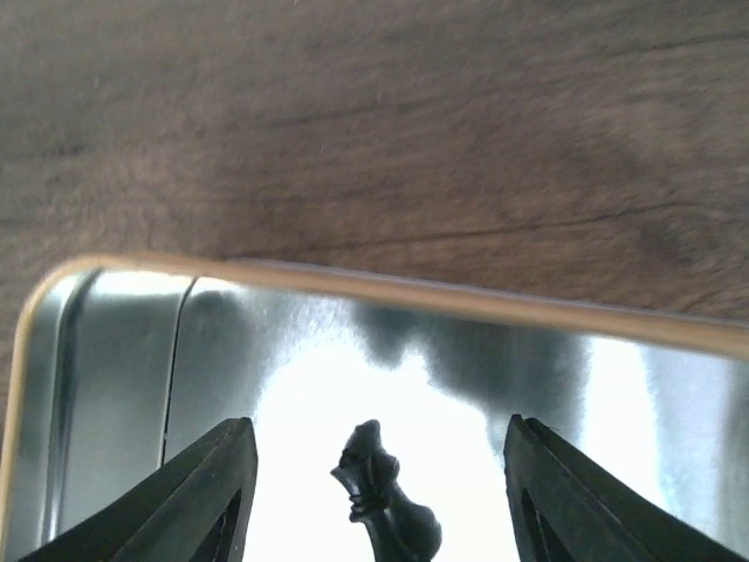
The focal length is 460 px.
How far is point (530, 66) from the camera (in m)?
0.124
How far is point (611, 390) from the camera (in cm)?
11.7
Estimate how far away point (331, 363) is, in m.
0.134
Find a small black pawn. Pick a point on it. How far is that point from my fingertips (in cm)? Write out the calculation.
Where the fingertips would meet: at (379, 445), depth ≈ 9.5 cm
Small black pawn: at (404, 529), depth ≈ 12.8 cm
Ahead = object depth - fingertip depth = 12.8 - 9.5 = 3.3 cm
Right of the fingertips ≈ 0.7 cm
Down from the fingertips ≈ 3.6 cm
Straight-line distance = sqrt(ahead^2 + right^2 + down^2) = sqrt(3.3^2 + 0.7^2 + 3.6^2) = 4.9 cm
